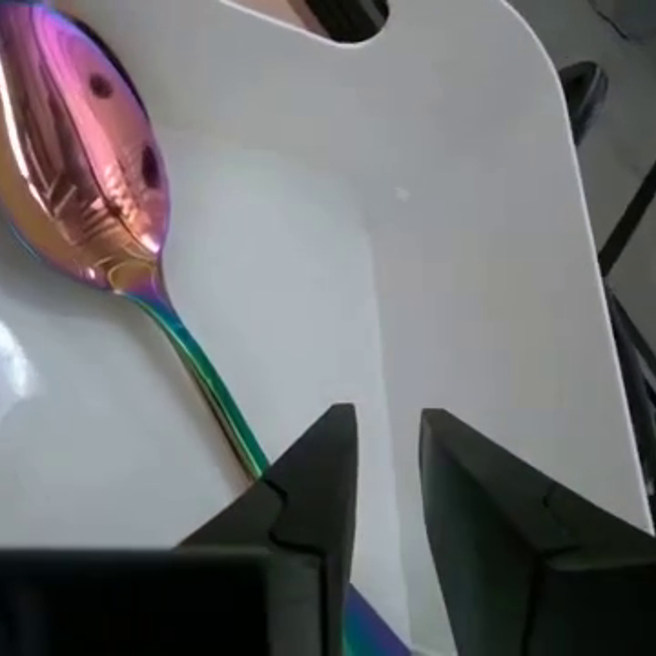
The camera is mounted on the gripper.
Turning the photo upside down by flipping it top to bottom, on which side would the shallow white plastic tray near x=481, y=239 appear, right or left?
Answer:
right
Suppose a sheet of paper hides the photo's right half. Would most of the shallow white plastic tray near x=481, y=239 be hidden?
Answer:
yes
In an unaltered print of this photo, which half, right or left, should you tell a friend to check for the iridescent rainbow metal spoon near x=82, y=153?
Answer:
left
